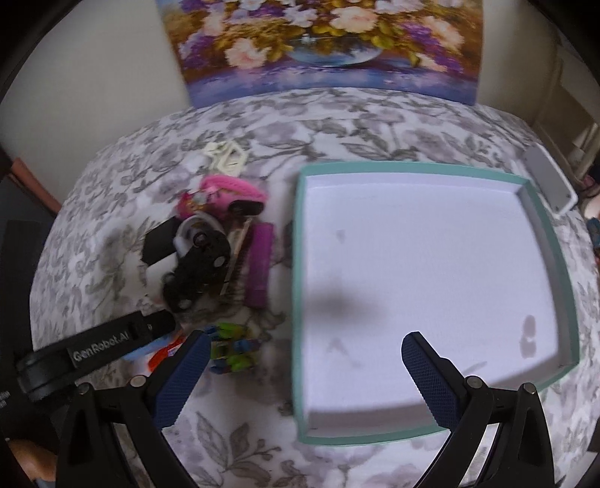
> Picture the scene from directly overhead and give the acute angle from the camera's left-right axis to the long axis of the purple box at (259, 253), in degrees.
approx. 88°
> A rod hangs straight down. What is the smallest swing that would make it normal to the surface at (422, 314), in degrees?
approx. 0°
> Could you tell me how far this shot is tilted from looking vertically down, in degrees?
approx. 30°
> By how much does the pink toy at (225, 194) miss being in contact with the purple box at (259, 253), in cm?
approx. 1.0 centimetres
